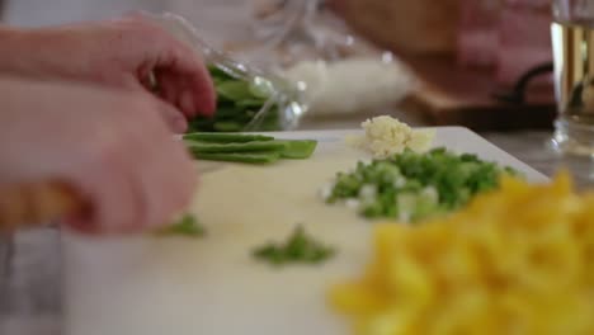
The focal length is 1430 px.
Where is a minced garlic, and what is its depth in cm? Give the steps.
Location: (391, 137)
Opposite edges: (349, 137), (433, 138)
Apparent size = sqrt((433 - 349)^2 + (138 - 137)^2) = 84 px
Physical size: about 5.5 cm
Distance = focal length * physical size / apparent size = 1430 * 5.5 / 84 = 93.6 cm
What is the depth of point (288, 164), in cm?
92.3
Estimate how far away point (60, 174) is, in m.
0.67
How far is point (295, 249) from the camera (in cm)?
76.8
